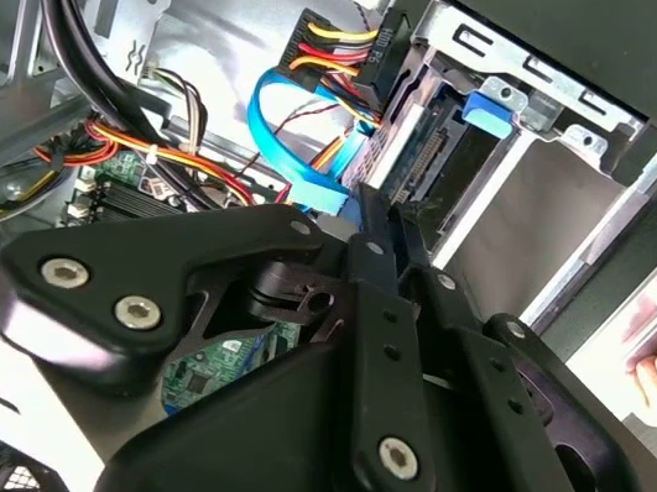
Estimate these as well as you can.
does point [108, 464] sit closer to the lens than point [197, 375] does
yes

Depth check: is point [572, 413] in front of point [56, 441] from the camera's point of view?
no

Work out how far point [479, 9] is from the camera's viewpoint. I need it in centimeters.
around 13.7cm

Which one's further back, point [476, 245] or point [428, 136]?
point [476, 245]

